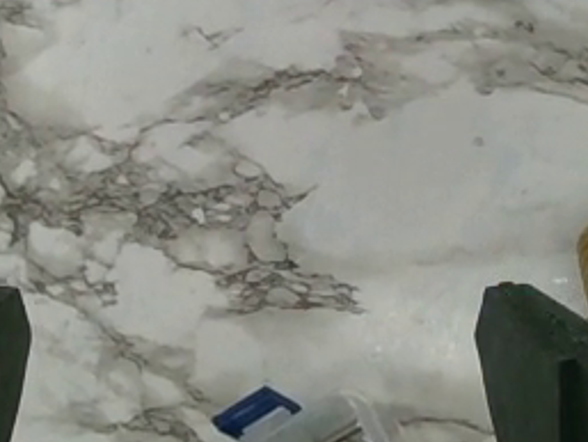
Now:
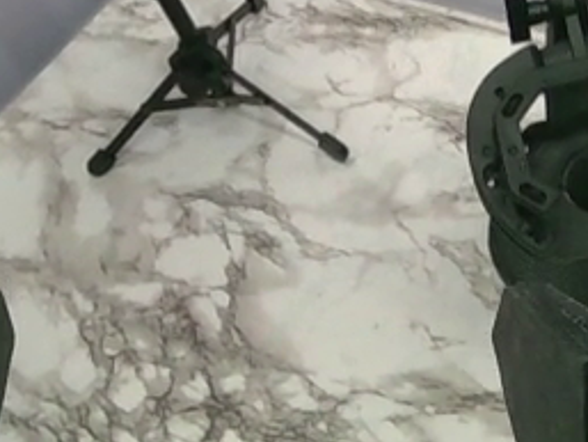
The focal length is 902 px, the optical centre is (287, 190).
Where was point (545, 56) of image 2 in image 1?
out of view
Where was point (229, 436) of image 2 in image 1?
[35, 228]
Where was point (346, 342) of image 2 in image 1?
[123, 80]
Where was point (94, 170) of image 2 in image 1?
out of view
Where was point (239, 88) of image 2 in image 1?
out of view
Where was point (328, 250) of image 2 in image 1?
out of view
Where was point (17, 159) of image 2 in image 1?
out of view
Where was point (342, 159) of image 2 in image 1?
out of view
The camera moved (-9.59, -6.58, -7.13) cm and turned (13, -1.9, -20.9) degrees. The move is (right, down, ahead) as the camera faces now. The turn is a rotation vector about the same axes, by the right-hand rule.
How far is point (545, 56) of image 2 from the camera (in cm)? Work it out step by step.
In image 1: out of view, so can't triangulate
Estimated depth: about 37.3 cm
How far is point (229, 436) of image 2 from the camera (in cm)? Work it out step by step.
In image 1: (35, 228)
Lens distortion: small
Without the rotation = (35, 228) rotated by (-13, 1.9, 20.9) degrees = (27, 342)
Disparity in x = 27 - 229 = -202 px
Pixels from centre = 27 - 287 = -260 px
Depth = (focal length * move right - pixels from centre * move ahead) / disparity = (902 * (-9.59) - (-260) * (-7.13)) / (-202) = (-8650.18 - 1853.8) / (-202) = -10503.98 / (-202) = 52.0 cm
